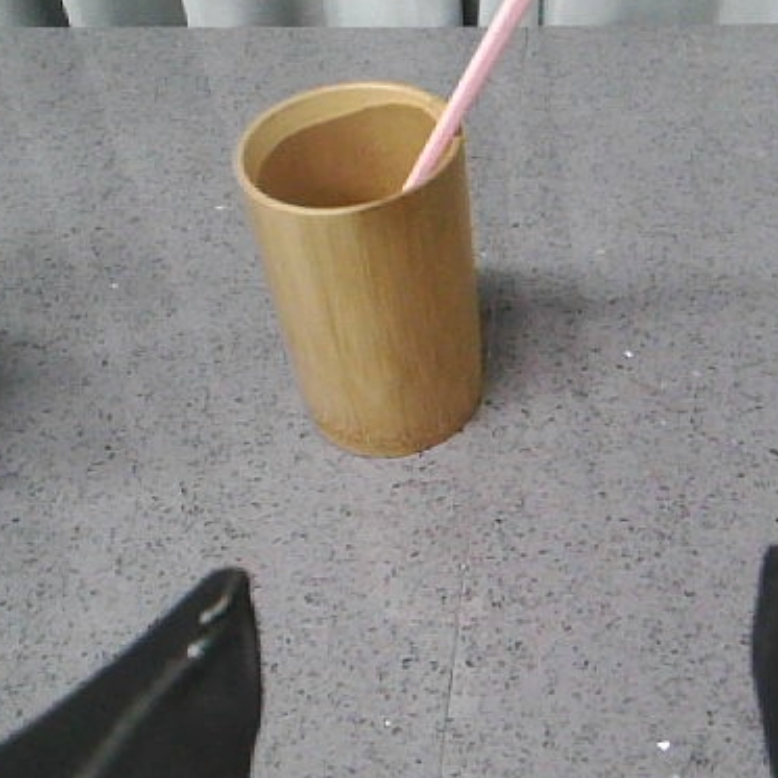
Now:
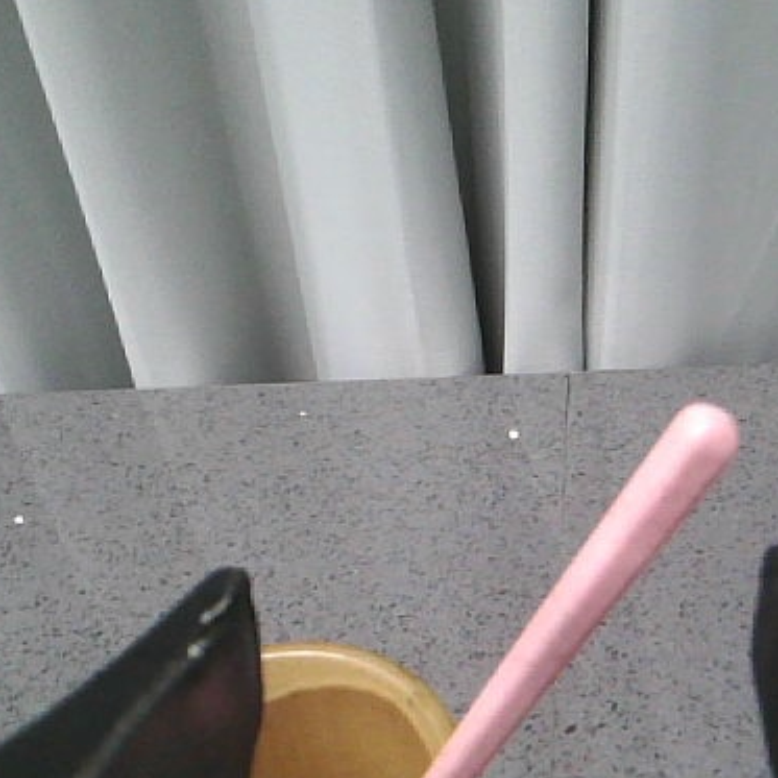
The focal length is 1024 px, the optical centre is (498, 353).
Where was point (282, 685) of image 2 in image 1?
[360, 103]
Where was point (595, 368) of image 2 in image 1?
[548, 23]
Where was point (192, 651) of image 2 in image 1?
on the gripper
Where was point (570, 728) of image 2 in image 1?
[515, 225]
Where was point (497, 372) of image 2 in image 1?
[473, 24]
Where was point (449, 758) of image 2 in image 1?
[455, 100]
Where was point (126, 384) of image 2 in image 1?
[177, 30]
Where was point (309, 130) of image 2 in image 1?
out of view
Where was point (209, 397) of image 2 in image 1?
[250, 34]
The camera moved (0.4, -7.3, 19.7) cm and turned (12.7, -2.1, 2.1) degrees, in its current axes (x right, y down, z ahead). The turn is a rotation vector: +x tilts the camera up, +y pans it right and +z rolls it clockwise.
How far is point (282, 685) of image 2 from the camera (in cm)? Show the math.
In image 1: (360, 103)
Lens distortion: small
Without the rotation = (360, 103) rotated by (-12.7, 2.1, -2.1) degrees = (397, 340)
Disparity in y = 340 - 685 = -345 px
Pixels from centre = 340 - 353 = -13 px
Depth = (focal length * move down - pixels from centre * move ahead) / disparity = (1024 * (-7.3) - (-13) * 19.7) / (-345) = (-7475.2 - (-256.1)) / (-345) = -7219.1 / (-345) = 20.9 cm
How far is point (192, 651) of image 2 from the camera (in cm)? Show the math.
In image 1: it moves with the camera, so can't triangulate
Estimated depth: about 9.2 cm
